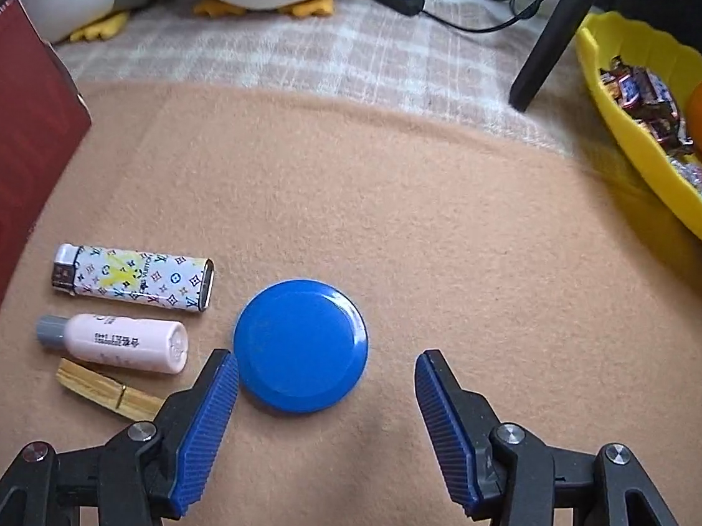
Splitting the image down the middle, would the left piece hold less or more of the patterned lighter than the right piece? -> more
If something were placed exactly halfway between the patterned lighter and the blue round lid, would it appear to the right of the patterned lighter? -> yes
